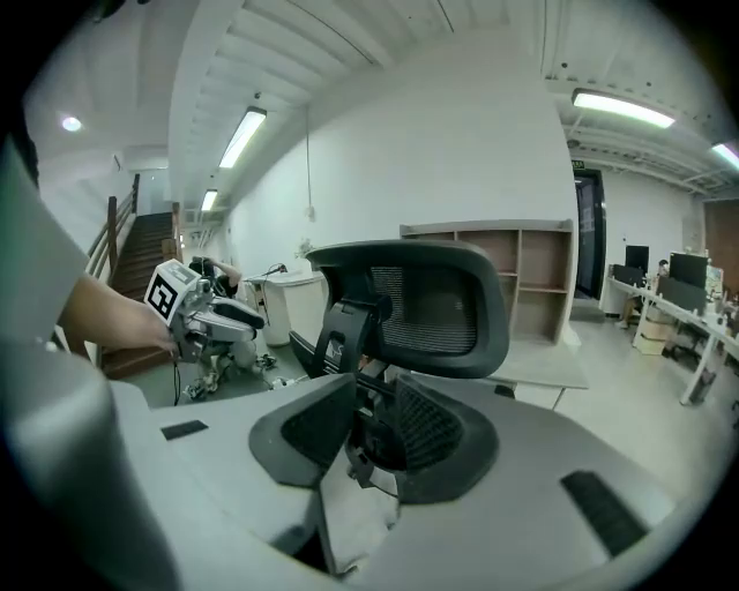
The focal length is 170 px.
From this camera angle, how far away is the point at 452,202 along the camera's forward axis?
0.967 metres

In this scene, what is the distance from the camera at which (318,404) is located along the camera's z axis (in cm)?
7.1

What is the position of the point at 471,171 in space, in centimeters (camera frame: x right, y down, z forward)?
(59.9, -72.6, 85.0)

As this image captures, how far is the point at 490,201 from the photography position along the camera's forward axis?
843 millimetres

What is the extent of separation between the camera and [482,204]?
87.4 centimetres

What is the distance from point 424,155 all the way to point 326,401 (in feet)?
4.493

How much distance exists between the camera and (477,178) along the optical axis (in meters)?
0.844

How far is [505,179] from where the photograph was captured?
2.468 ft

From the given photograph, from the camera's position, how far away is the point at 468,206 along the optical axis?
922 millimetres

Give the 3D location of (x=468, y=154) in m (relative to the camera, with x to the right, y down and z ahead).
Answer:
(0.586, -0.842, 0.826)

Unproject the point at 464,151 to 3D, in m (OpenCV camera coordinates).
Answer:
(0.569, -0.862, 0.832)

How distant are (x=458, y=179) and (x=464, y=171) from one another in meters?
0.064

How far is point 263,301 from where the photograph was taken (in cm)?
140.8

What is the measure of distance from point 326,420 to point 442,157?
4.389 feet

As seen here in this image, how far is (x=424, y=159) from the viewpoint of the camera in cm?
98.1
